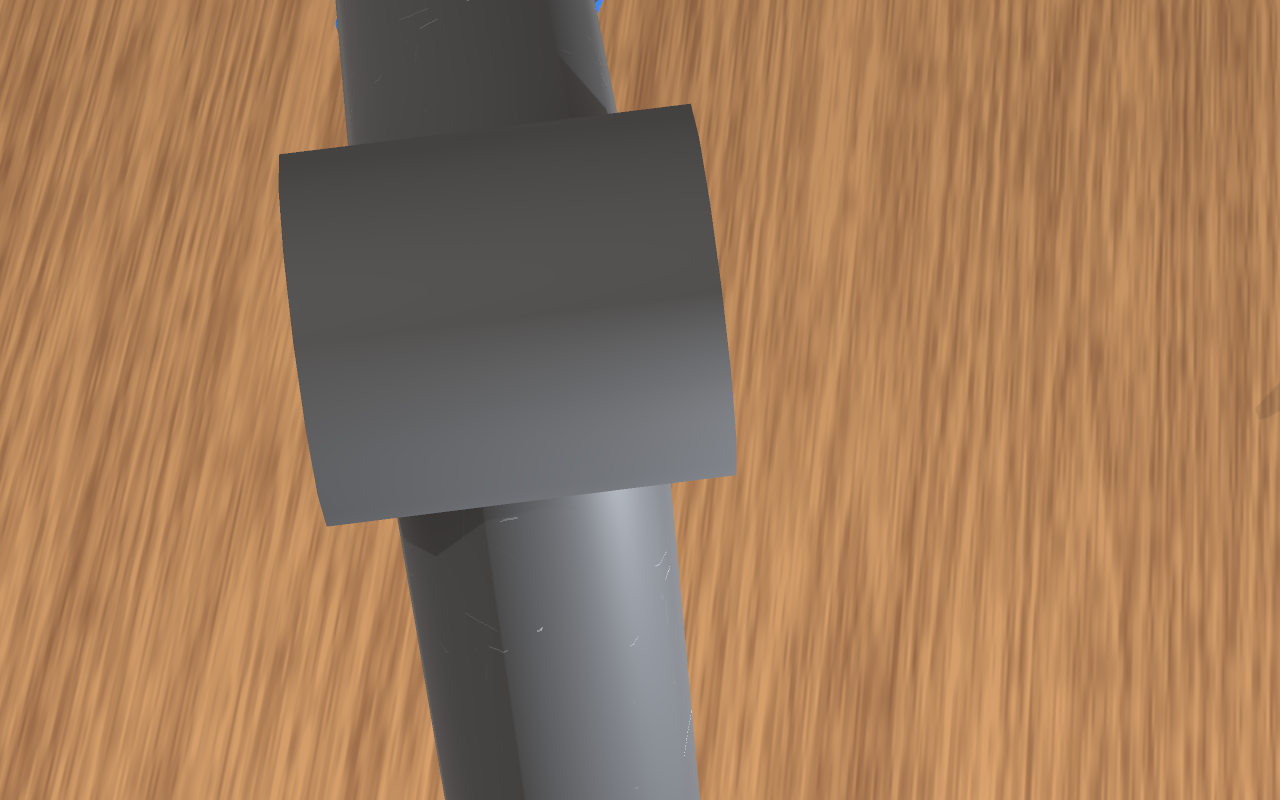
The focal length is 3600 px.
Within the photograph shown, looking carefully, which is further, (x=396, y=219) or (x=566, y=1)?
(x=566, y=1)

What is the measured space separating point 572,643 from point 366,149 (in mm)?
158

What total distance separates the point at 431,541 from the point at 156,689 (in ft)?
4.216

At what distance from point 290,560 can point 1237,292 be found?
65.6 centimetres

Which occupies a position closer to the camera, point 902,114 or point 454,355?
point 454,355

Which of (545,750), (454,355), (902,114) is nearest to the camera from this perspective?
(454,355)

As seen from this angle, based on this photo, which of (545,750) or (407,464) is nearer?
(407,464)

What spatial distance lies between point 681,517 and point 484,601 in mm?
1307

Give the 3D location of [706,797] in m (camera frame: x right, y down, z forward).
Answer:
(0.041, 0.243, 2.197)

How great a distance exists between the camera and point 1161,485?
91.30 inches

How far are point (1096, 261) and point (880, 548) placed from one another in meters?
0.277

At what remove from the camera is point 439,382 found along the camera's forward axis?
94.4 centimetres

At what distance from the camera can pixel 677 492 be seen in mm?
2336

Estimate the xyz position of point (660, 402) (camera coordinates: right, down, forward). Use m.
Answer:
(0.005, 0.001, 0.952)

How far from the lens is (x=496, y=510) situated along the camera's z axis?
38.99 inches

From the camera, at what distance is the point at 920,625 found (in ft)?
7.429

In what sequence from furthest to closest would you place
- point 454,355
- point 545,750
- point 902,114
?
point 902,114 > point 545,750 > point 454,355

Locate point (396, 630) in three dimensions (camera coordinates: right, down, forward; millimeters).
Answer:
(-154, 146, 2283)

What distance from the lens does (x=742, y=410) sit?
2.373m

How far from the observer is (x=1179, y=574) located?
2.277 meters

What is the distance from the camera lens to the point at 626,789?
1082 millimetres

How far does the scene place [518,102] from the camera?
1.008 meters

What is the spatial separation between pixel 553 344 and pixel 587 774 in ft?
0.585
